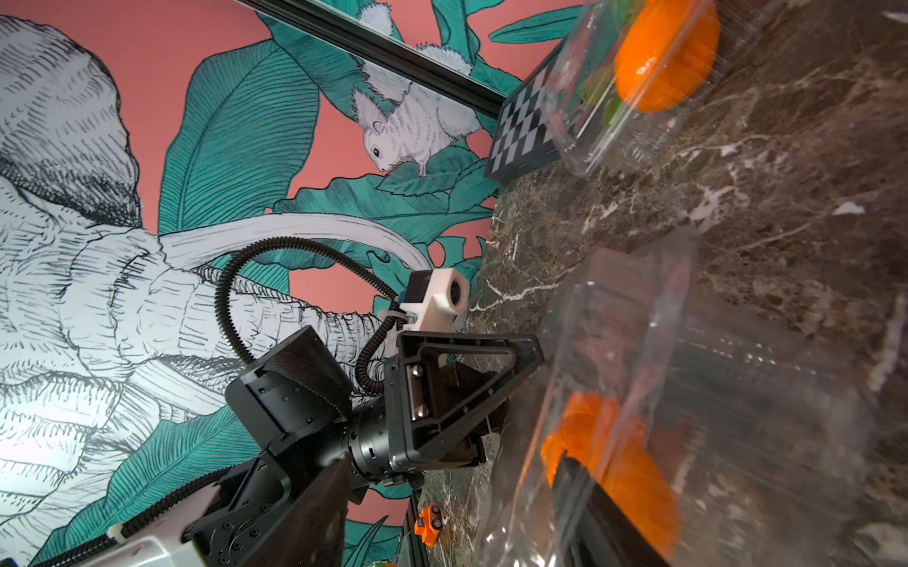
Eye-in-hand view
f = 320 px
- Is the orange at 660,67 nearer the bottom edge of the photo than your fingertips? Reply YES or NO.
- NO.
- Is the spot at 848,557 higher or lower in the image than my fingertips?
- In the image, the spot at 848,557 appears lower than the fingertips.
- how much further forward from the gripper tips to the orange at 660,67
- 16.9 centimeters ahead.
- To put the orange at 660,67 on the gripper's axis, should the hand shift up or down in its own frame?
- The gripper should go up.
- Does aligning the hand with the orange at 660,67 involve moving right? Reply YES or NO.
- YES
